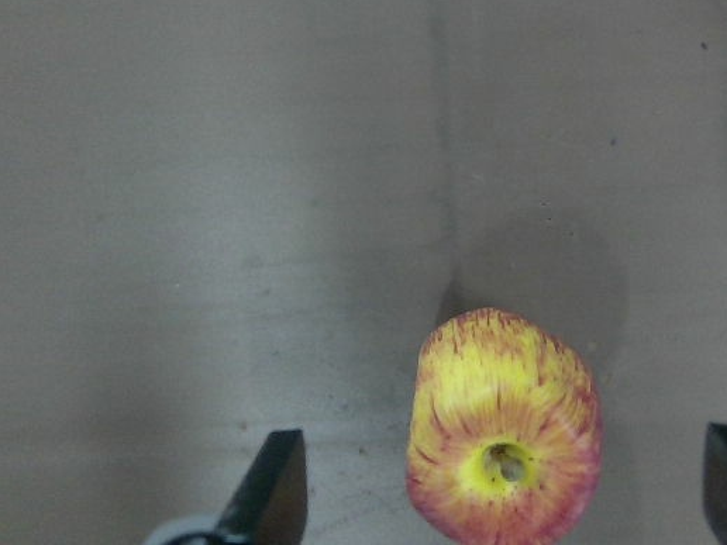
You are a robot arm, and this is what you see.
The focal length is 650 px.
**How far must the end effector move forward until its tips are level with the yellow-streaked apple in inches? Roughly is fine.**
1

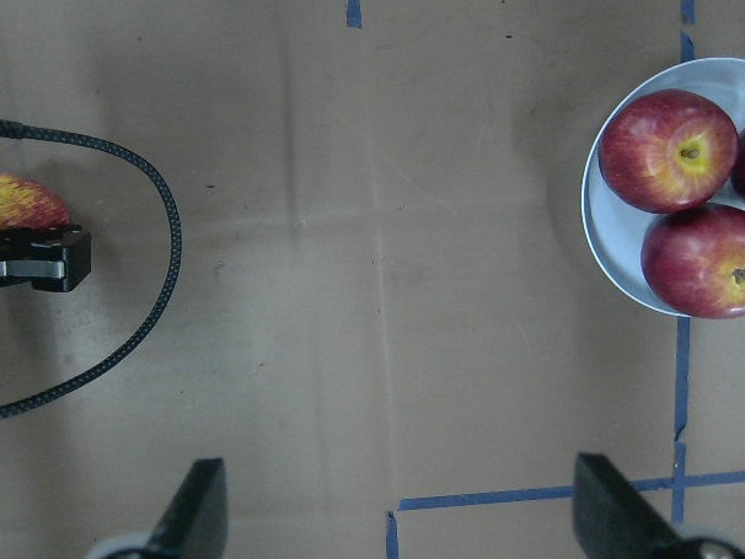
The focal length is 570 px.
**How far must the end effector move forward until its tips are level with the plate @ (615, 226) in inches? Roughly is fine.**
11

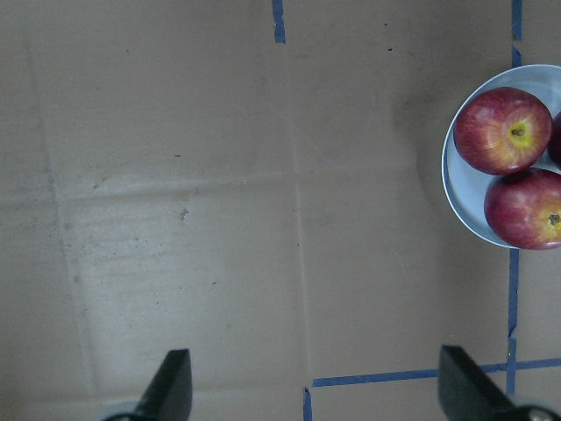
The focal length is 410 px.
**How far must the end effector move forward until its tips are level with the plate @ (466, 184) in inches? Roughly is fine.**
11

